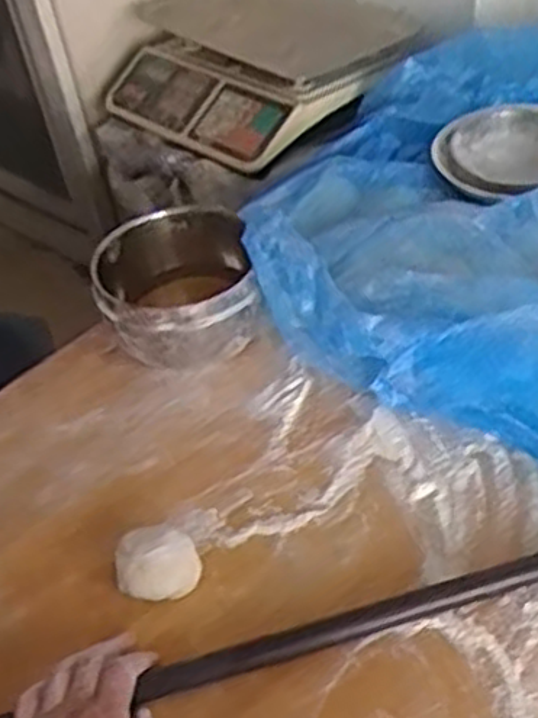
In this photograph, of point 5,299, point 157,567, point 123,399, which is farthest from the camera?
point 5,299

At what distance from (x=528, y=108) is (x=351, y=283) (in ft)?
1.240

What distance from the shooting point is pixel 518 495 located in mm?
718

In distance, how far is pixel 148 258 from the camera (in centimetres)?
95.3

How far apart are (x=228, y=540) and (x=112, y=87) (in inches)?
31.51

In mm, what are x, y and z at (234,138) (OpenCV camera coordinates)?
(-41, -268, 1208)

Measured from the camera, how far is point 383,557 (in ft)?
2.270

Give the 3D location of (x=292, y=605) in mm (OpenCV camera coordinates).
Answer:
(17, 186, 677)

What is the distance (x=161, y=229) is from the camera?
93.6cm

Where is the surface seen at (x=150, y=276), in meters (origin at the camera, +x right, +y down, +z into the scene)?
(-0.119, -0.080, 0.962)

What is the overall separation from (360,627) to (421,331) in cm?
26.1

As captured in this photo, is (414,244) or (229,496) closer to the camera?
(229,496)

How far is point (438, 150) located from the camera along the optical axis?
1.065 metres

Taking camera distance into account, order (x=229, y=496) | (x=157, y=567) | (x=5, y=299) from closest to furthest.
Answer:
(x=157, y=567) → (x=229, y=496) → (x=5, y=299)

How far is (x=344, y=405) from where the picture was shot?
82.8 centimetres

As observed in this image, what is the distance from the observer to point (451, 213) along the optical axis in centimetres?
90.7

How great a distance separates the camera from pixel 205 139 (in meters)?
1.228

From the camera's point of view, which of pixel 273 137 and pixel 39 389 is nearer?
pixel 39 389

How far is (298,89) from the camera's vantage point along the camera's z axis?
114.4 centimetres

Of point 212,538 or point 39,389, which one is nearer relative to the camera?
point 212,538

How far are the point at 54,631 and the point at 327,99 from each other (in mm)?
730

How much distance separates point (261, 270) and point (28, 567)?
0.324m

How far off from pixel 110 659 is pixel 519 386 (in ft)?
1.268
